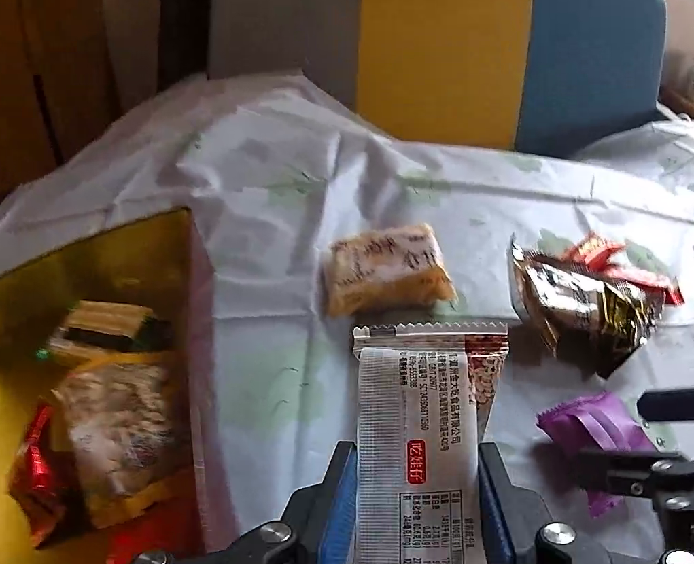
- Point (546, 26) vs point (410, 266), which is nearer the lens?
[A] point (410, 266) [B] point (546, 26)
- A
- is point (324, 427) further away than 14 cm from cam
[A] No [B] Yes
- B
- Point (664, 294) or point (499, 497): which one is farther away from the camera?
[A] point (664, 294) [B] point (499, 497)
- A
